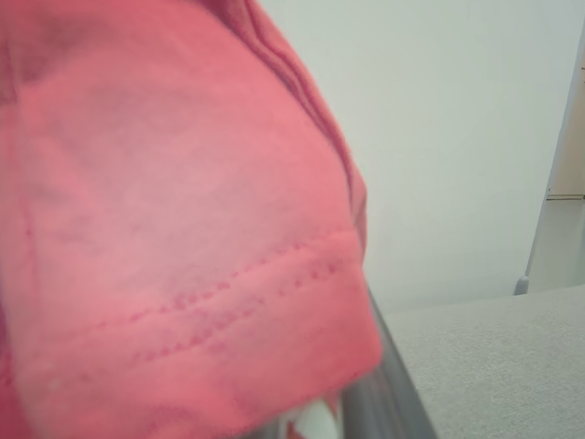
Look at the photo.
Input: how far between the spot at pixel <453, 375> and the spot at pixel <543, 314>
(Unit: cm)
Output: 25.3 centimetres
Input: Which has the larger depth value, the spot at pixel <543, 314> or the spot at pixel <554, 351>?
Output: the spot at pixel <543, 314>
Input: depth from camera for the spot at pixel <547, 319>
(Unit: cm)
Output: 54.0 centimetres
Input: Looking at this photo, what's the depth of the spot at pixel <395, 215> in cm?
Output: 82.5 centimetres
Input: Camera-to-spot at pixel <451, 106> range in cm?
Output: 79.3 centimetres
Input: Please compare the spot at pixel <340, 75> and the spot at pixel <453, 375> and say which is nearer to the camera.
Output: the spot at pixel <453, 375>
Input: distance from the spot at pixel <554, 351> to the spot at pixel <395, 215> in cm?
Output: 41.6 centimetres
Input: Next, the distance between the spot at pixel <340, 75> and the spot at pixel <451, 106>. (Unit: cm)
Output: 28.7 centimetres
